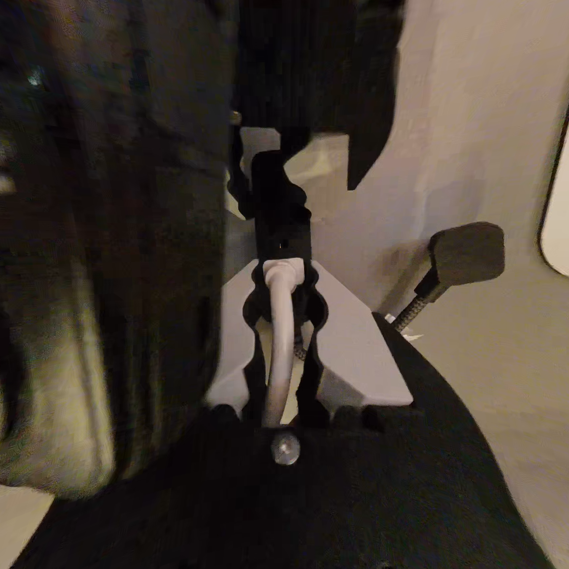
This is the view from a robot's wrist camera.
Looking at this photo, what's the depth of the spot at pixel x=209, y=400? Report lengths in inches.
2.5 inches
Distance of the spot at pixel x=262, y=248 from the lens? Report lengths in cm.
16.6 centimeters
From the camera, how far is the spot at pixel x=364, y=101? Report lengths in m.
0.069 meters
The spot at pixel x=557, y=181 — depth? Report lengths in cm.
16.3 centimeters
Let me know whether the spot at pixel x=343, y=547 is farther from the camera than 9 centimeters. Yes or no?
no
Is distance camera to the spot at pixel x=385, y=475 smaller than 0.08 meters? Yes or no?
yes
